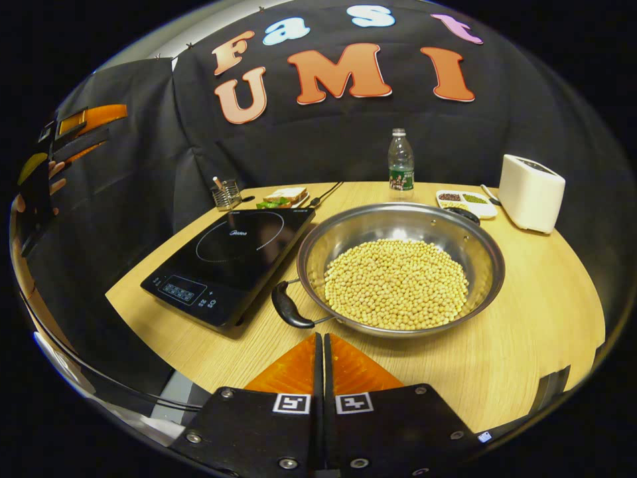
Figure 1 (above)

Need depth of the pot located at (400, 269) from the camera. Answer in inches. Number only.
11.6
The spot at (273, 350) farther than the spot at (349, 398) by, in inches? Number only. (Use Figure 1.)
6.4
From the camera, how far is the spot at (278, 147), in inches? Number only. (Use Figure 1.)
32.0
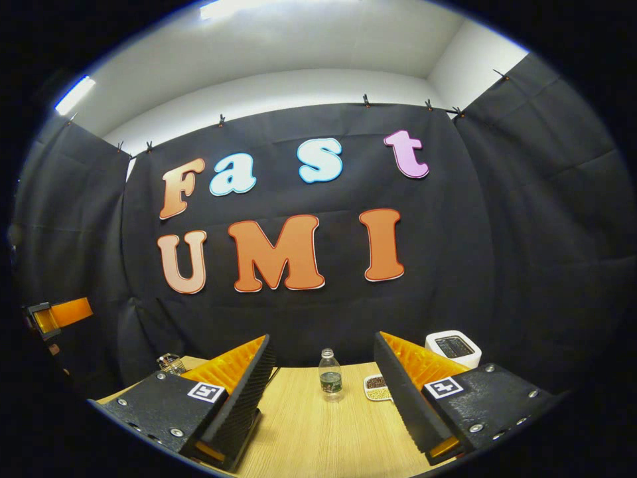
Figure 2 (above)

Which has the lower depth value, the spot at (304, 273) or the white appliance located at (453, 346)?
white appliance located at (453, 346)
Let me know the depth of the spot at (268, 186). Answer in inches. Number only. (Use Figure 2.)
32.4
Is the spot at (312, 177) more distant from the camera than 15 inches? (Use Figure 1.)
yes
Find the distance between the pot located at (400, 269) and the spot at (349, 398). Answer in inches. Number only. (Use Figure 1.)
10.1
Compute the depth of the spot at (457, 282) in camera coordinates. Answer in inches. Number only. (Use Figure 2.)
29.0
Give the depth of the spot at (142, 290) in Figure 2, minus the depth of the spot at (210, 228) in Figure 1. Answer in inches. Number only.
10.8
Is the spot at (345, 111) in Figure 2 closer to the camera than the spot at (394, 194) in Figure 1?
no
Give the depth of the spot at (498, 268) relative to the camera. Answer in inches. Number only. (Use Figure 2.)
27.6
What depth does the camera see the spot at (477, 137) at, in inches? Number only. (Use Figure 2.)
31.1
